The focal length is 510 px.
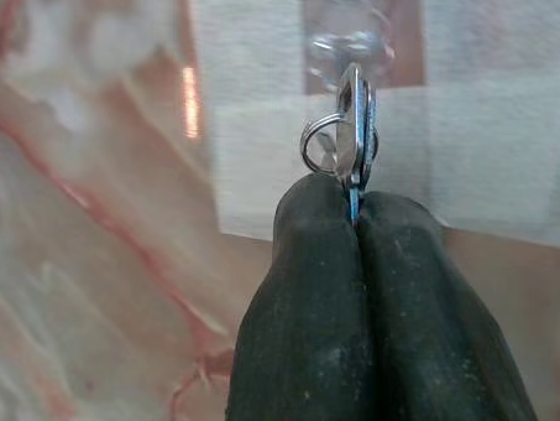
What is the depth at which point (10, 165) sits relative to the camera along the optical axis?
8.05 inches

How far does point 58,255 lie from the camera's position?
212 millimetres

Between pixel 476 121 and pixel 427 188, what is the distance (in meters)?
0.02

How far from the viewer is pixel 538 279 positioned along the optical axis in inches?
4.70

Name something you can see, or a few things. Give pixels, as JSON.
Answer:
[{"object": "clear hook", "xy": [345, 46]}, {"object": "keys", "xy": [347, 133]}]

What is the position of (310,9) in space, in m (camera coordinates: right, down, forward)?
(0.008, -0.050, 0.120)

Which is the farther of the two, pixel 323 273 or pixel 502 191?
pixel 502 191

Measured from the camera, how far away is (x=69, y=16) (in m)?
0.16

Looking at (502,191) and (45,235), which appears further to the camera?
(45,235)

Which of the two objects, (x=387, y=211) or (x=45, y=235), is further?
(x=45, y=235)

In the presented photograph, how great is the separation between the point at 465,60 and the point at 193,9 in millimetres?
75

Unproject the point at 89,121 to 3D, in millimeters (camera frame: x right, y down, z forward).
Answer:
(-65, -30, 174)

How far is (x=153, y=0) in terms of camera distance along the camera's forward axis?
0.465 feet

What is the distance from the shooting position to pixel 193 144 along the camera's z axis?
6.09 inches

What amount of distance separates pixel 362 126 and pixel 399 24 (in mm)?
26

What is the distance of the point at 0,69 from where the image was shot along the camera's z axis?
187 millimetres

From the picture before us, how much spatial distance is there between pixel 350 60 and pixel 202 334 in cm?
11.5

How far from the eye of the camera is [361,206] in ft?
0.32
